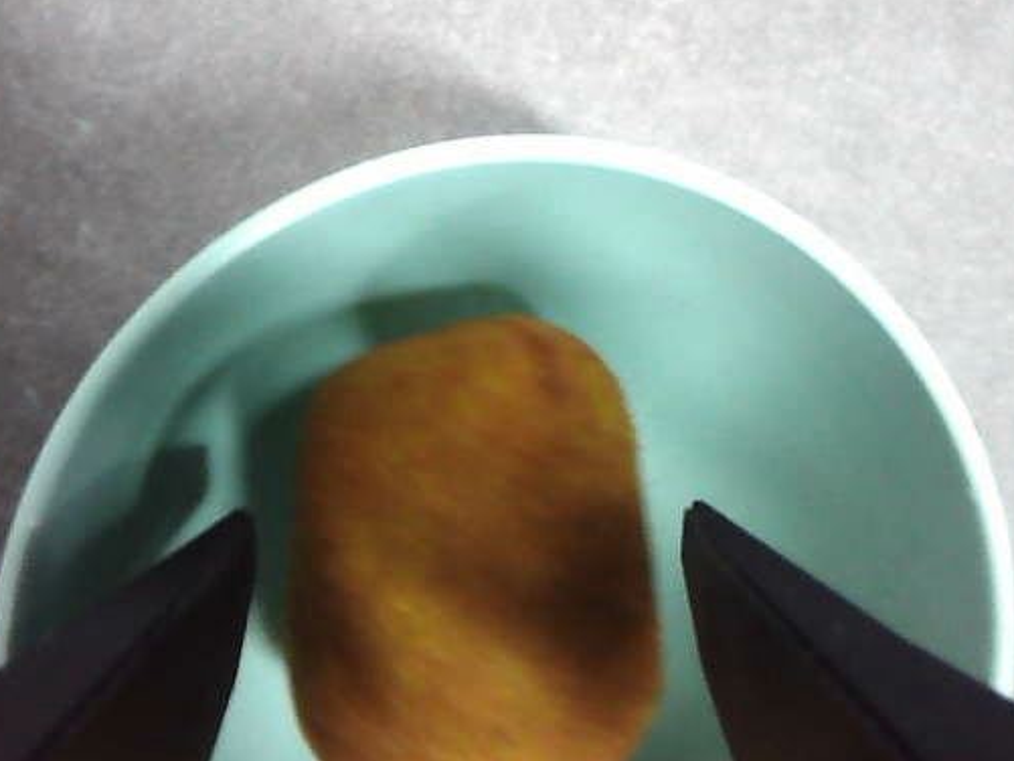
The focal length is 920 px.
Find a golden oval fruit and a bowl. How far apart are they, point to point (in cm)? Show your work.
Golden oval fruit: pixel (474, 561), depth ≈ 11.3 cm
Bowl: pixel (782, 355), depth ≈ 13.2 cm
Difference across the image ≈ 5.1 cm
Depth difference = 13.2 − 11.3 = 1.9 cm
Straight-line distance = √(difference across the image² + depth difference²) = √(5.1² + 1.9²) = 5.4 cm
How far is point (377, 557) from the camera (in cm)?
11.4
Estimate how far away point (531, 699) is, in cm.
11.2
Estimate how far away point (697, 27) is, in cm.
17.1
